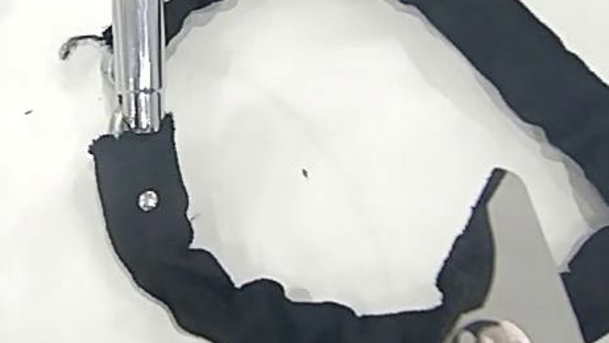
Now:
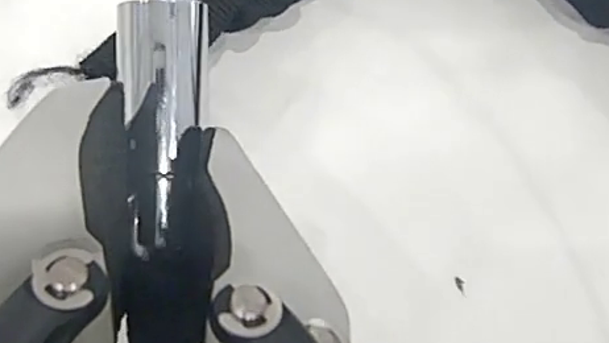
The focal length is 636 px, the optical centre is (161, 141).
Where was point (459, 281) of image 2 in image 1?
[305, 172]
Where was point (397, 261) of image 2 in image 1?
[273, 158]
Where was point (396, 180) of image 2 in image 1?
[270, 110]
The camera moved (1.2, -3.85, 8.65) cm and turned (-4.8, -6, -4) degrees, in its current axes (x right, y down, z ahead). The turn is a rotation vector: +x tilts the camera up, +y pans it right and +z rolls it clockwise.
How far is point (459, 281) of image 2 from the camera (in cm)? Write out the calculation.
In image 1: (305, 172)
Lens distortion: small
Without the rotation = (305, 172) rotated by (4.8, 6, 4) degrees = (376, 131)
Shift in y = 131 - 281 = -150 px
Pixels from centre = 131 - 141 = -10 px
Depth = (focal length * move down - pixels from centre * move ahead) / shift = (636 * (-3.85) - (-10) * 8.65) / (-150) = (-2448.6 - (-86.5)) / (-150) = -2362.1 / (-150) = 15.7 cm
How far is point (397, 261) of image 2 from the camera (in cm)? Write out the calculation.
In image 1: (273, 158)
Lens distortion: small
Without the rotation = (273, 158) rotated by (4.8, 6, 4) degrees = (344, 115)
Shift in y = 115 - 261 = -146 px
Pixels from centre = 115 - 141 = -26 px
Depth = (focal length * move down - pixels from centre * move ahead) / shift = (636 * (-3.85) - (-26) * 8.65) / (-146) = (-2448.6 - (-224.9)) / (-146) = -2223.7 / (-146) = 15.2 cm
